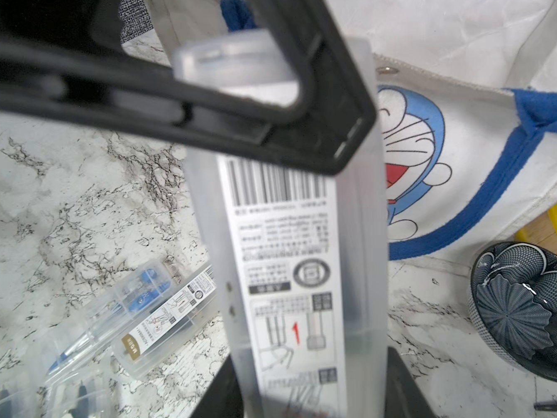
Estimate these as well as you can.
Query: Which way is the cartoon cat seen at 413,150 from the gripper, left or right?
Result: right
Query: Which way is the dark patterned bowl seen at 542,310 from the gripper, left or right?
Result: right
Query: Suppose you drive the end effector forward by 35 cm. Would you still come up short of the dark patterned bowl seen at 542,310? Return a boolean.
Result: False
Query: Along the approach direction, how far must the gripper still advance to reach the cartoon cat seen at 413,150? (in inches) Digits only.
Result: 5.5
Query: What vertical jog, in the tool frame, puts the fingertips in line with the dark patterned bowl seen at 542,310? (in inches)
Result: 4.7 down
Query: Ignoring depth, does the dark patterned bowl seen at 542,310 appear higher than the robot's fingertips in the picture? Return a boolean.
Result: True
